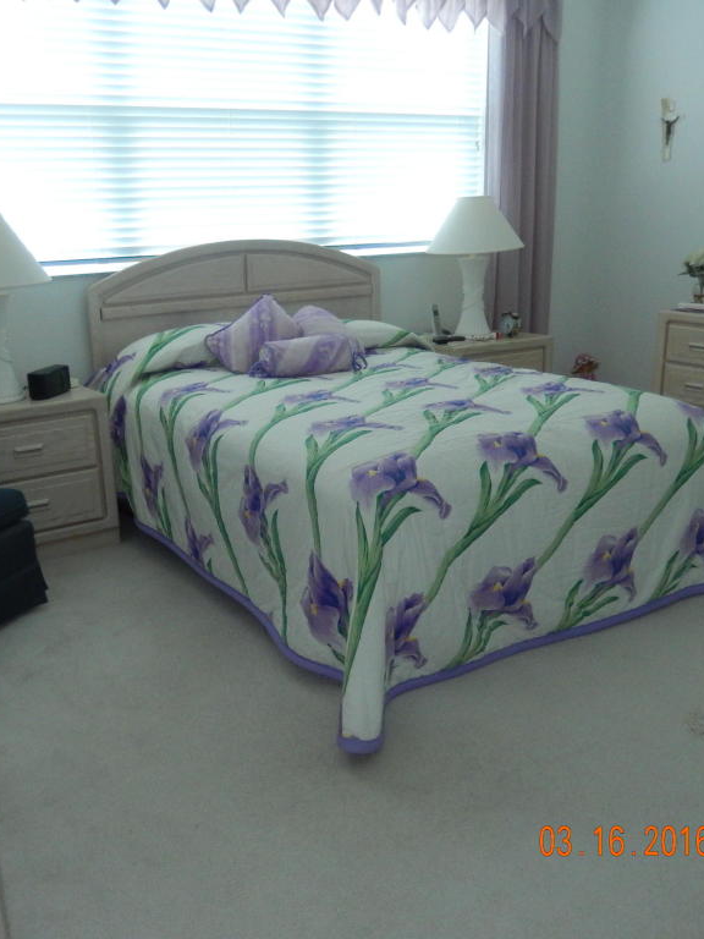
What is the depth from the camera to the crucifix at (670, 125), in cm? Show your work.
Edges: (667, 97), (667, 160)
Actual size parallel to the image plane ≈ 36.1 cm
Apparent size = 160 - 97 = 63 px
Focal length ≈ 900 px
Depth = focal length × actual size / apparent size = 900 × 36.1 / 63 = 515.7 cm
